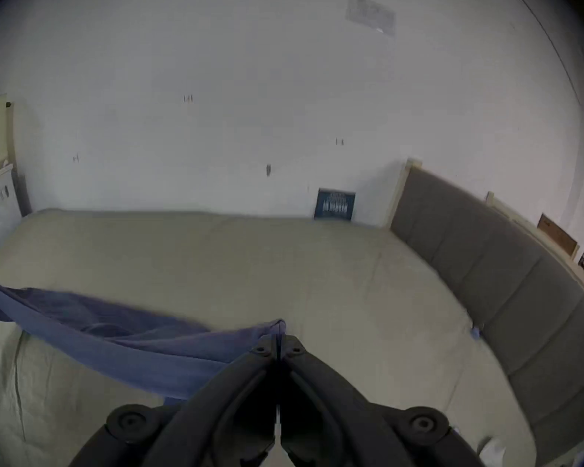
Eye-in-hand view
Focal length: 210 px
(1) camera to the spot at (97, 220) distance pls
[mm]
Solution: roughly 635 millimeters
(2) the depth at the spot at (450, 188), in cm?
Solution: roughly 56.5 centimeters
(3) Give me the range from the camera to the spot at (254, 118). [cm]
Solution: roughly 70.7 centimeters
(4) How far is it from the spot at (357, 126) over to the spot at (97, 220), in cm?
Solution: roughly 115.9 centimeters
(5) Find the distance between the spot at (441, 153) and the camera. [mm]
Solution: roughly 848 millimeters
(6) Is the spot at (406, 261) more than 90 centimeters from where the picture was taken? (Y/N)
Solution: N
